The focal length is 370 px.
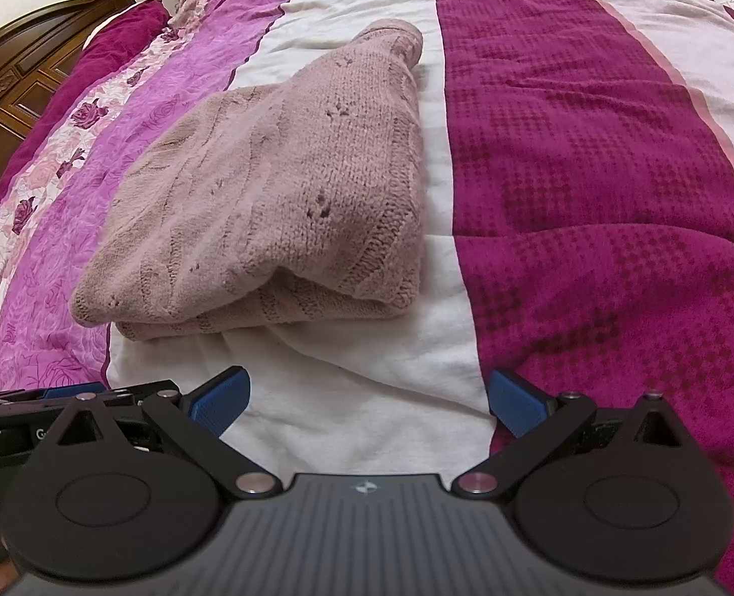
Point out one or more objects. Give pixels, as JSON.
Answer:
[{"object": "dark wooden headboard", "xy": [33, 69]}]

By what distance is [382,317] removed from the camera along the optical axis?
0.178 metres

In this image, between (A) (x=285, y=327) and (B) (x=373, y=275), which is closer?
(B) (x=373, y=275)

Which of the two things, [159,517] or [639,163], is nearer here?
[159,517]

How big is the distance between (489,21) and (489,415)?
37.3cm

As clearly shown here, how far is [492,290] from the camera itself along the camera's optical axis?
0.165 metres

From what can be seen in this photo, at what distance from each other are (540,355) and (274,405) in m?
0.134

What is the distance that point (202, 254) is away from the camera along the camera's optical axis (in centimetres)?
17.0

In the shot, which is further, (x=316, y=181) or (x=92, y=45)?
(x=92, y=45)

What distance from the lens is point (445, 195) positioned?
7.69 inches

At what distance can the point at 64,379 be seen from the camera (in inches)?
9.77

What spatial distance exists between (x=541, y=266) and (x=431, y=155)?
0.320 ft

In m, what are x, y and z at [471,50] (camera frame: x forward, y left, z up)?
(0.278, -0.095, 0.224)

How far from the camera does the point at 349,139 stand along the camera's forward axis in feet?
0.479

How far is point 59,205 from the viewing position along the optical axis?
1.582ft

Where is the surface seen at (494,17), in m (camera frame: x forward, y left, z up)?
(0.297, -0.135, 0.294)

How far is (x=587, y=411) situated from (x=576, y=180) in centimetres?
14.4

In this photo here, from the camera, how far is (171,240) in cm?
19.3
